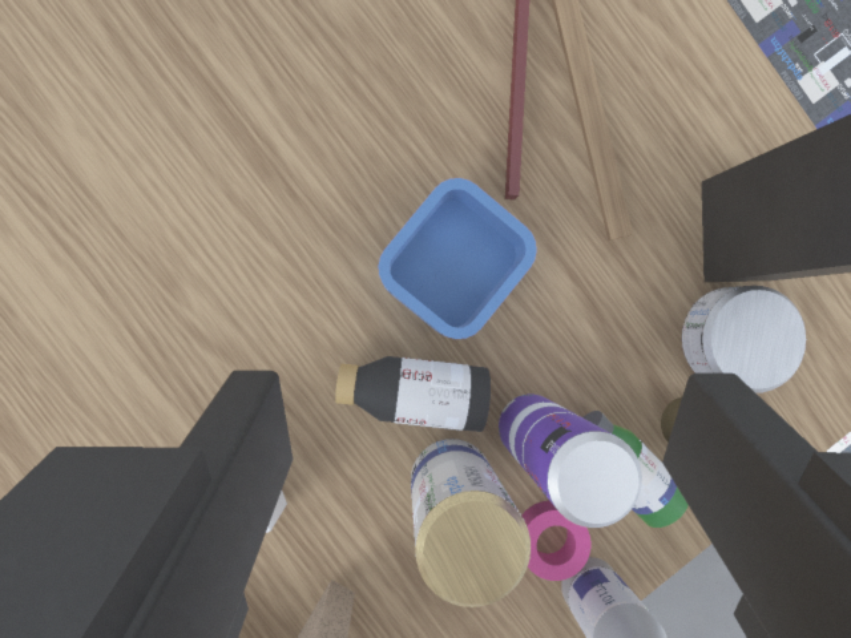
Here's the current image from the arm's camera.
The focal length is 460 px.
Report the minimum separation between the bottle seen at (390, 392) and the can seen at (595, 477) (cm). 1.9 cm.
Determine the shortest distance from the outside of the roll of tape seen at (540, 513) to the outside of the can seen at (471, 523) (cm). 3.5 cm.
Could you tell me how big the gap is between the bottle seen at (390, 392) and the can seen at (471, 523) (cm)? 1.3 cm.
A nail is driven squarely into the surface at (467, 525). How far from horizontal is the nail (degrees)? 90°.
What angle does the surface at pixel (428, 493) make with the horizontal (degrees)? 90°.
